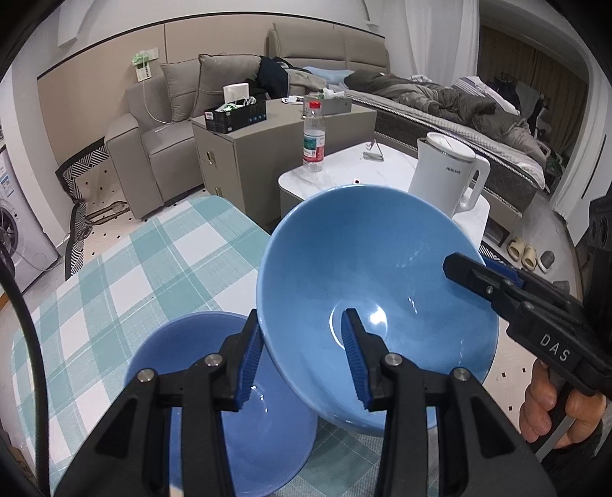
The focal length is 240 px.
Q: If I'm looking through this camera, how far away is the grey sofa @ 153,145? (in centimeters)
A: 96.1 centimeters
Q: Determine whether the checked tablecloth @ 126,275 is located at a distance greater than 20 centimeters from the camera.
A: yes
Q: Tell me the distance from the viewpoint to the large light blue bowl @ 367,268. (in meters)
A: 0.198 meters
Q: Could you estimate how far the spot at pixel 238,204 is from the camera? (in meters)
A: 0.813 meters
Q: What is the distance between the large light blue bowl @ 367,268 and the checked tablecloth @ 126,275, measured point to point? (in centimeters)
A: 38.5 centimeters
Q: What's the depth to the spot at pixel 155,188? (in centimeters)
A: 103.6 centimeters
